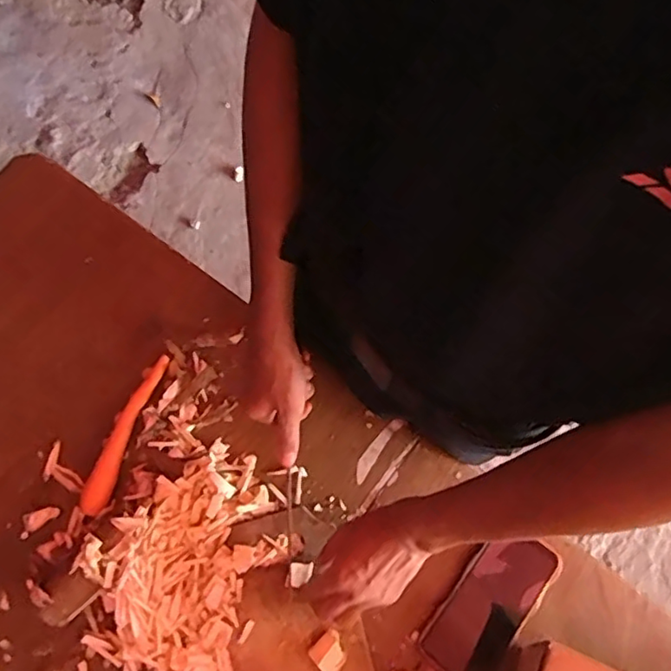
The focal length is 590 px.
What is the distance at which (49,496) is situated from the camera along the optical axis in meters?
0.65

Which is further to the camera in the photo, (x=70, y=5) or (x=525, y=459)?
(x=70, y=5)

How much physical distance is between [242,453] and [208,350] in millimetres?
125

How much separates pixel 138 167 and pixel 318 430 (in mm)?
1245

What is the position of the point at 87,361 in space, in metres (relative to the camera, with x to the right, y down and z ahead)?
(-0.290, 0.030, 0.687)

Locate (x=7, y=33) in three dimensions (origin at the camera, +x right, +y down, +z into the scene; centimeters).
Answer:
(-97.1, -89.4, 174.1)

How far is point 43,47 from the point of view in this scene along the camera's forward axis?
5.680 ft

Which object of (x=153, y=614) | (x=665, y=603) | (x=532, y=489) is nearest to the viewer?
(x=532, y=489)

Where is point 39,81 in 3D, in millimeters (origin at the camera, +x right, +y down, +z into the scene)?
(-860, -736, 1708)

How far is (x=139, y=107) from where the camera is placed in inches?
65.94

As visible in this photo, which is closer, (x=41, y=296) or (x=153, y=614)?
(x=153, y=614)

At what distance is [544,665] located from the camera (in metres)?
0.52

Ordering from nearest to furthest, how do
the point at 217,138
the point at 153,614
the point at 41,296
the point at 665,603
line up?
1. the point at 153,614
2. the point at 41,296
3. the point at 665,603
4. the point at 217,138

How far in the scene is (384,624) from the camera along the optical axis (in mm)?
616

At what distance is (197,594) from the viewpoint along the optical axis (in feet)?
1.98

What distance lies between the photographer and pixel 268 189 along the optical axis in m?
0.46

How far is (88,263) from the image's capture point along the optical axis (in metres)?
0.71

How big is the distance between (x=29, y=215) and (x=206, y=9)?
1.29 m

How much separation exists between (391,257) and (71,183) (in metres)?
0.56

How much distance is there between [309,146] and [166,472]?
39.9 centimetres

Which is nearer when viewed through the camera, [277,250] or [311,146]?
[311,146]

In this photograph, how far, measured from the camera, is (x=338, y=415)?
673 mm

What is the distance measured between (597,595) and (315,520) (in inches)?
12.00
